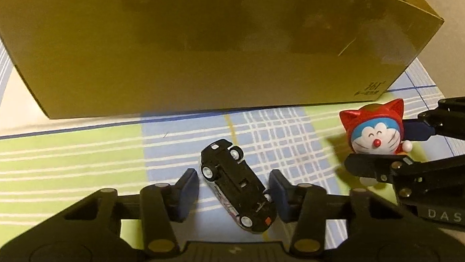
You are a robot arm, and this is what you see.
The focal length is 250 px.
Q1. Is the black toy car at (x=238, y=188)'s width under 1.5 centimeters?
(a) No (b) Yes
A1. a

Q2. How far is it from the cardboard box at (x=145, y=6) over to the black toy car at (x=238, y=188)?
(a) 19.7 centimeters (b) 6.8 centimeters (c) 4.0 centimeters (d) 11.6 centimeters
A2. d

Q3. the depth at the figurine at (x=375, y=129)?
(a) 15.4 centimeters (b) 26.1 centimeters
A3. a

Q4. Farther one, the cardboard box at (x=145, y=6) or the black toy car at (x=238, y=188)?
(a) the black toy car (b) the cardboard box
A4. a

